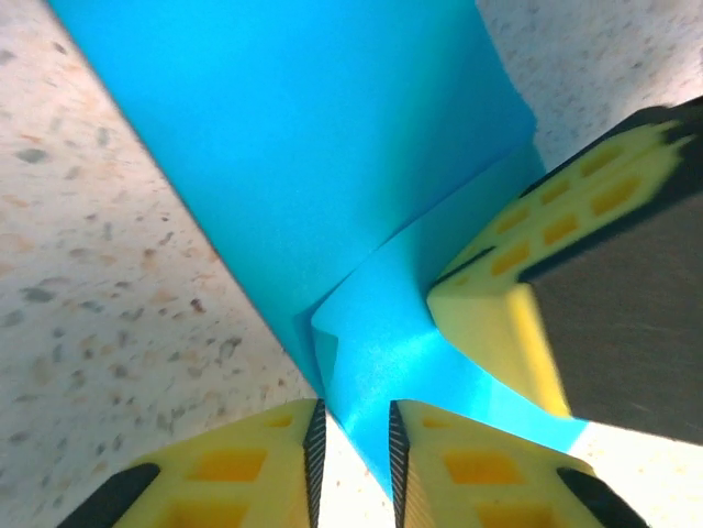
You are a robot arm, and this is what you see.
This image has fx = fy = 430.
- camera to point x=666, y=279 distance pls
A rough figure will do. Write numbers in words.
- Seventy millimetres.
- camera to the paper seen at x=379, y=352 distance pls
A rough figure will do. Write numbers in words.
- One hundred fourteen millimetres.
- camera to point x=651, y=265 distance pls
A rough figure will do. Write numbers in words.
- Seventy millimetres.
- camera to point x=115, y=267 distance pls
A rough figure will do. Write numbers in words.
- Eighty-seven millimetres.
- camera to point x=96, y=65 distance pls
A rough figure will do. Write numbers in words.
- Eighty-three millimetres.
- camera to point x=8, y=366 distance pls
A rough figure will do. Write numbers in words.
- Eighty millimetres.
